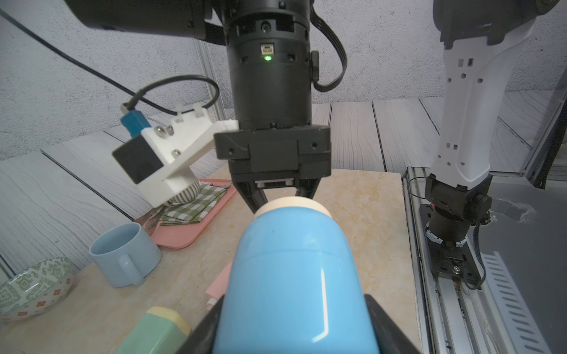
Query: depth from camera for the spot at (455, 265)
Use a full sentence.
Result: The estimated depth of the spot at (455, 265) from the camera is 13.8 inches.
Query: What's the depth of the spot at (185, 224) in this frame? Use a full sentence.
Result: The spot at (185, 224) appears at a camera distance of 20.7 inches.
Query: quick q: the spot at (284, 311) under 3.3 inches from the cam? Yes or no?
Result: Yes
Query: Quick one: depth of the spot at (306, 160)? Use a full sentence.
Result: The spot at (306, 160) appears at a camera distance of 4.5 inches.
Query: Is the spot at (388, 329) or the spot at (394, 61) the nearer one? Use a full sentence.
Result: For the spot at (388, 329) versus the spot at (394, 61), closer to the camera is the spot at (388, 329).
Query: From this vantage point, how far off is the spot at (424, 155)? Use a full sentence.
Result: The depth of the spot at (424, 155) is 24.4 inches.
